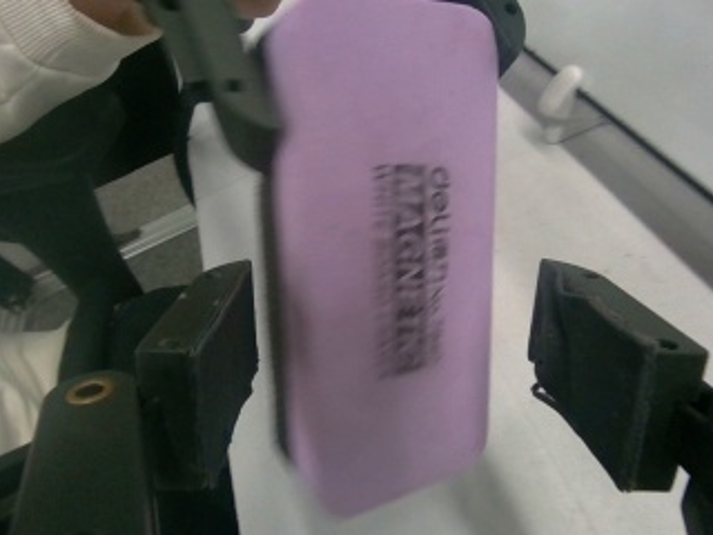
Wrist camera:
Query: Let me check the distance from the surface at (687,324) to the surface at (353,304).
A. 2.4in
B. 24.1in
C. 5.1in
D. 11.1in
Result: C. 5.1in
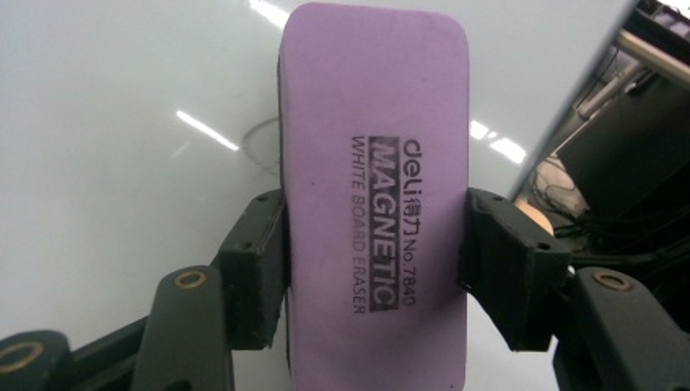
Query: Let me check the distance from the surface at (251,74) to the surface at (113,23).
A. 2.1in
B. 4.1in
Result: A. 2.1in
